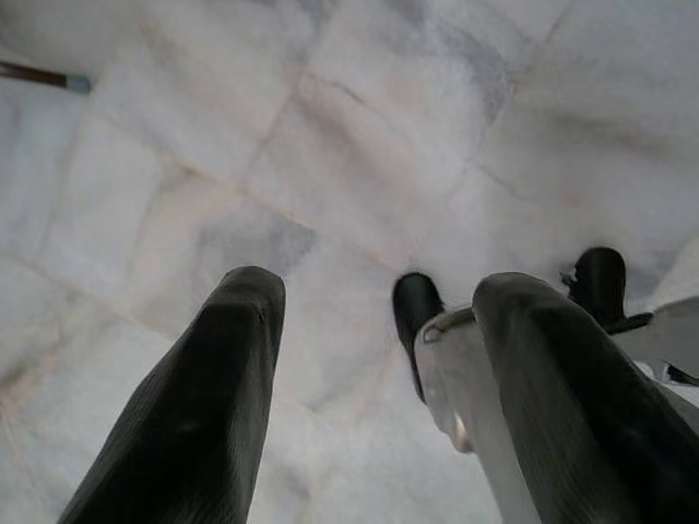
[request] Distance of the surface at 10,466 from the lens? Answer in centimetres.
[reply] 68.9 cm
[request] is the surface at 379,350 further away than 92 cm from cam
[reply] No
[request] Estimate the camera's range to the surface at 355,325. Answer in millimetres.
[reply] 646 mm
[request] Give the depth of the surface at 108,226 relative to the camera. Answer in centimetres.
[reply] 66.2 cm
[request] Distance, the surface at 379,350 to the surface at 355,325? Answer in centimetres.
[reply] 5.0 cm
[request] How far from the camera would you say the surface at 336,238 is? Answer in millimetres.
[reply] 641 mm
